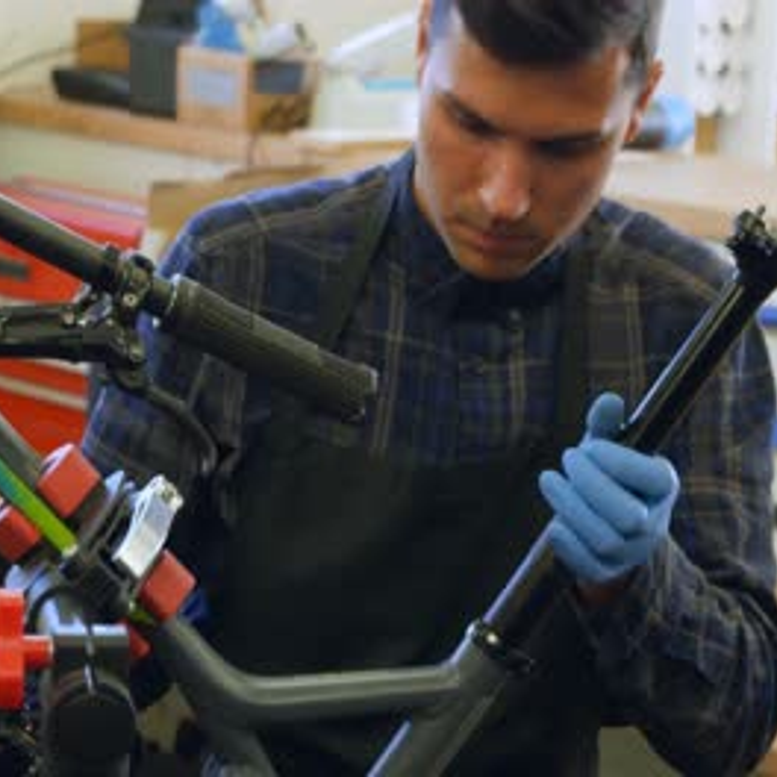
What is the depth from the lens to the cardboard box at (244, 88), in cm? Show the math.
Edge pixels: (176, 83), (311, 101)
True size parallel to the image plane ≈ 17.6 cm
Size in pixels = √((311 - 176)² + (101 - 83)²) = 136 px
Focal length ≈ 2060 px
Depth = focal length × true size / size in pixels = 2060 × 17.6 / 136 = 266.6 cm
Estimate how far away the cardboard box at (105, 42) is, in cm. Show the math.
Edge pixels: (73, 45), (129, 45)
True size parallel to the image plane ≈ 8.0 cm
Size in pixels = 129 - 73 = 56 px
Depth = focal length × true size / size in pixels = 2060 × 8.0 / 56 = 294.3 cm
